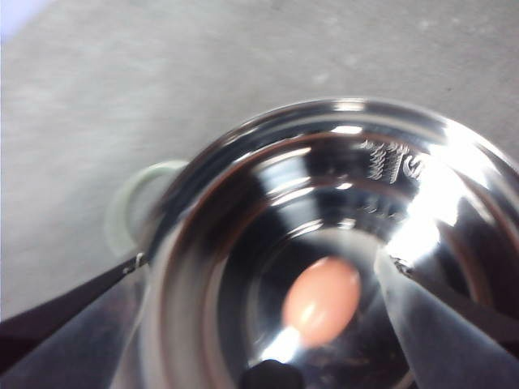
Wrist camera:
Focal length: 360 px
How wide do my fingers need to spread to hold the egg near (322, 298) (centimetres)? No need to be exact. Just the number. 5
